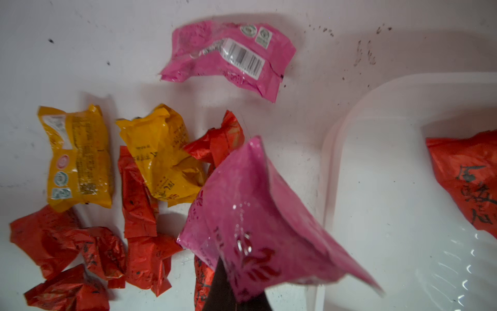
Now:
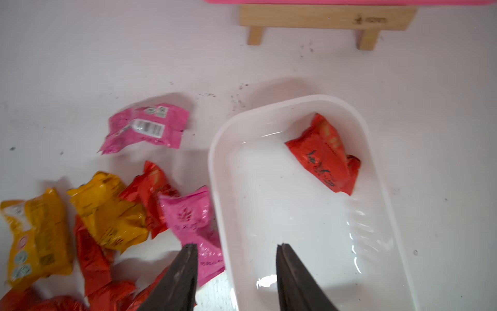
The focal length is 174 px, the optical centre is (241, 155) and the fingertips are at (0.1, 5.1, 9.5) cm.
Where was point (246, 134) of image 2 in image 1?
[377, 107]
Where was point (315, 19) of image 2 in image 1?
out of view
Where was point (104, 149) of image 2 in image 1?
[167, 73]
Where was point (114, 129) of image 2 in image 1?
[185, 48]
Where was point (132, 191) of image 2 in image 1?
[202, 146]
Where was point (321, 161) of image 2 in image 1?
[486, 185]
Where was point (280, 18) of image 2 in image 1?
out of view
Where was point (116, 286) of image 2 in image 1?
[161, 242]
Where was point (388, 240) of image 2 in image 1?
out of view
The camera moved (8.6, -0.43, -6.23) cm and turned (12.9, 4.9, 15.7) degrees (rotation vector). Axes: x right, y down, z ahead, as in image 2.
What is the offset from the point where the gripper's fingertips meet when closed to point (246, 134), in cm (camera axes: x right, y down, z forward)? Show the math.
Match in image 1: (377, 107)
Lens distortion: small
With the camera's turn undone = (377, 107) rotated by (-12.9, -4.9, -15.7) degrees = (337, 119)
Shift in x = 337 - 246 = 91 px
Pixels from centre = 337 - 241 = 96 px
Depth = (focal length * move right - pixels from centre * move ahead) / shift = (174 * 8.6 - 96 * (-6.23)) / 91 = (1496.4 - (-598.08)) / 91 = 2094.48 / 91 = 23.0 cm
Right of the camera ~ 0.6 cm
Down from the camera ~ -2.6 cm
From the fingertips = (right, down, depth) - fingertips = (0.6, -2.6, 23.0) - (0.1, 5.1, 9.5) = (0.5, -7.7, 13.5) cm
Would the fingertips close on that exact spot? no
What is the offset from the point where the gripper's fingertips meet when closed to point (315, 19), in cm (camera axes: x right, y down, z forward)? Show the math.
Match in image 1: out of view, so can't triangulate
Depth by eye ~ 20.7 cm
Right of the camera ~ 8.8 cm
Down from the camera ~ -15.0 cm
From the fingertips = (right, down, depth) - fingertips = (8.8, -15.0, 20.7) - (0.1, 5.1, 9.5) = (8.7, -20.1, 11.2) cm
Would the fingertips close on that exact spot? no
